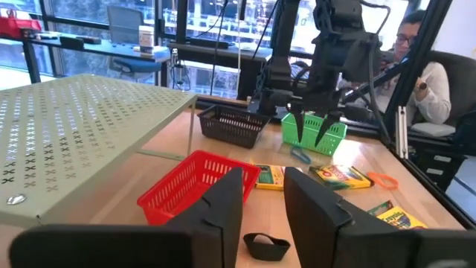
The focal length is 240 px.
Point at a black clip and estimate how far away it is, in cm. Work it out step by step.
Pixel: (266, 246)
Opposite edges: (244, 241), (285, 253)
Size in the image = √((285 - 244)² + (253 - 241)²) = 43 px
Physical size ≈ 5.1 cm
Depth = focal length × physical size / size in the image = 240 × 5.1 / 43 = 28.5 cm
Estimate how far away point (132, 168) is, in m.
0.43
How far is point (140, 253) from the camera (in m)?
0.04
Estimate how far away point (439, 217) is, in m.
0.41
